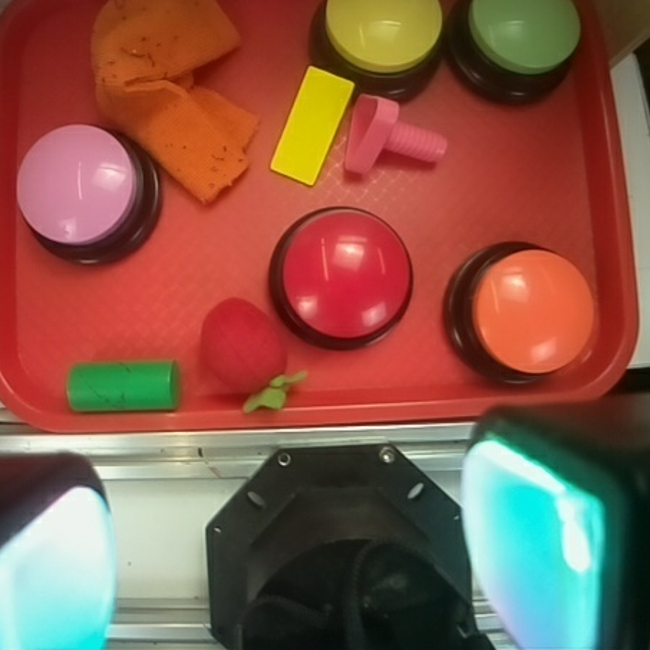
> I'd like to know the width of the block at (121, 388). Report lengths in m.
0.03
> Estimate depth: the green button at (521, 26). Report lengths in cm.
28
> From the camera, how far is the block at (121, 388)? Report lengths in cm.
27
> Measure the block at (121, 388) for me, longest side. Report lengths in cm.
7
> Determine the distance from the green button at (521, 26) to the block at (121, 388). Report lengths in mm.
327
